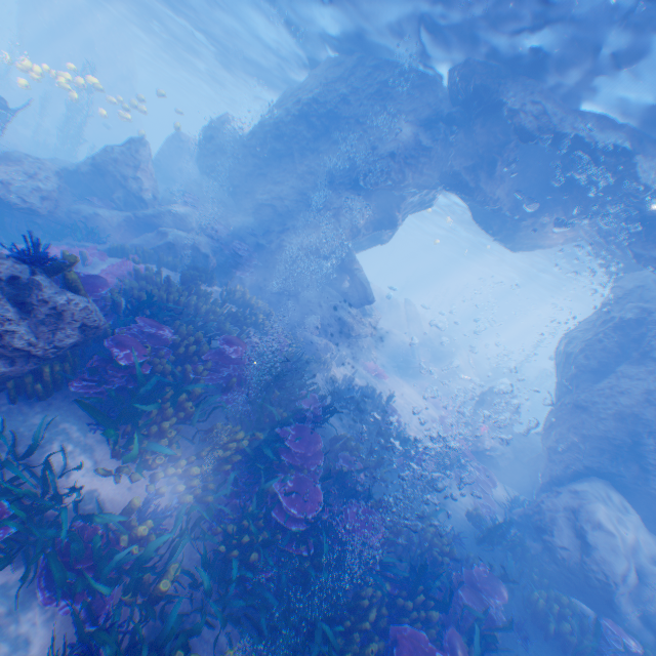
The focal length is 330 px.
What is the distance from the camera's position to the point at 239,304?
12.8m

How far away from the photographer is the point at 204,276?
12.5m

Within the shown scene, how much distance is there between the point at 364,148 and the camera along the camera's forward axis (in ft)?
47.4

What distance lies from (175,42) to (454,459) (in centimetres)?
3819

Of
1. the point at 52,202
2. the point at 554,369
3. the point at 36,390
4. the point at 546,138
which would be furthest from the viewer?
the point at 554,369

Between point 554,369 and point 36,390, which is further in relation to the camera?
point 554,369

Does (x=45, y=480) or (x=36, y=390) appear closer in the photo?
(x=45, y=480)

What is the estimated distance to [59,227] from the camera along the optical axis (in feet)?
44.1

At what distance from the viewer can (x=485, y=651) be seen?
23.9 feet

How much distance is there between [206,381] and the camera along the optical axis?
759cm

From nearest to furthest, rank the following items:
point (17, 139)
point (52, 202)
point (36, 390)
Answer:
point (36, 390) → point (52, 202) → point (17, 139)

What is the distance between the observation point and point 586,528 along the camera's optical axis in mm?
9156

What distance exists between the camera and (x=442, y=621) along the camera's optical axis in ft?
23.0

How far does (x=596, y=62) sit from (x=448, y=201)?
20820 mm

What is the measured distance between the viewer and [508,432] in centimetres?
1608

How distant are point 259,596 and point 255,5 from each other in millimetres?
21601

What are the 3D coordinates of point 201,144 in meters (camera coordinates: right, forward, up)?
(-7.38, 19.11, 10.72)

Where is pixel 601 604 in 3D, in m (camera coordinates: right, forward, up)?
(7.20, 8.65, -7.28)

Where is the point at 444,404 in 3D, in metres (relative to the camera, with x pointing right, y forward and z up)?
(8.16, 23.00, -5.35)

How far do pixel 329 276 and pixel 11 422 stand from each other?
45.6ft

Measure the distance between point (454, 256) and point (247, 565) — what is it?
65.8m

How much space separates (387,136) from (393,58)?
9.42ft

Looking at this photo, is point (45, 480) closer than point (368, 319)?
Yes
